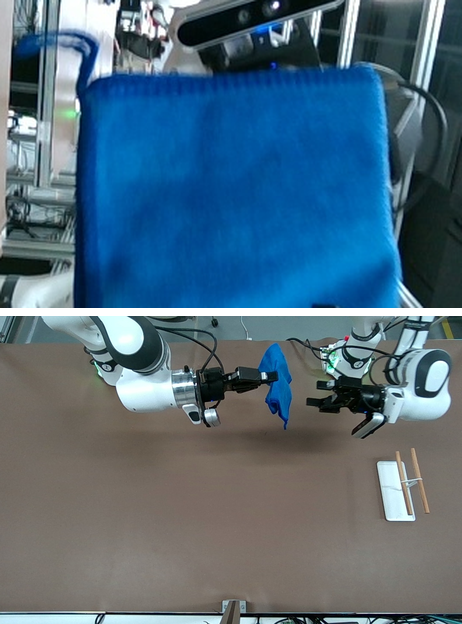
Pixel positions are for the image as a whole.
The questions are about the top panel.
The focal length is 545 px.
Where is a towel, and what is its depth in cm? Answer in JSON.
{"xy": [234, 255], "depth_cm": 19.3}
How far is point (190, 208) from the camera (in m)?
0.193
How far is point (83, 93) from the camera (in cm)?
19.4
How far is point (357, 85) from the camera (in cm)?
22.2
